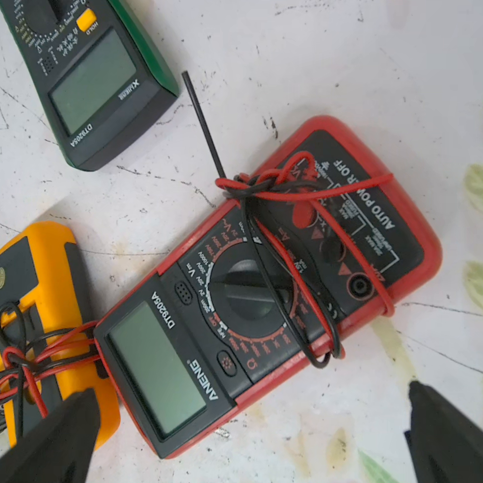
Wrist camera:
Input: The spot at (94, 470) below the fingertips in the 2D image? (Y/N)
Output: Y
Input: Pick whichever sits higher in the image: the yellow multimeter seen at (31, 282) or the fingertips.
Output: the yellow multimeter seen at (31, 282)
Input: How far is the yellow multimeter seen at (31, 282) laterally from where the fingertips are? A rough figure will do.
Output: 5in to the left
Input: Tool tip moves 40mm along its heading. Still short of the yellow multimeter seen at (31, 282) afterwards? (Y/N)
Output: Y
